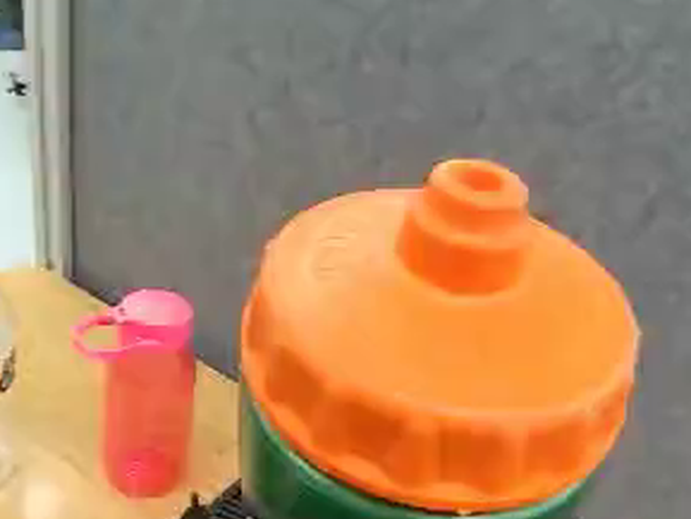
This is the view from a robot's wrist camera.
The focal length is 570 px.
Between the spot at pixel 596,204 and the green bottle near 429,472, what's closest to the camera?
[A] the spot at pixel 596,204
[B] the green bottle near 429,472
[B]
Between the spot at pixel 175,22 and the spot at pixel 462,362, what's closest to the camera?
[A] the spot at pixel 462,362
[B] the spot at pixel 175,22
[A]
Between the spot at pixel 441,278 and the spot at pixel 166,60, what's closest to the camera?
[A] the spot at pixel 166,60
[B] the spot at pixel 441,278
[B]
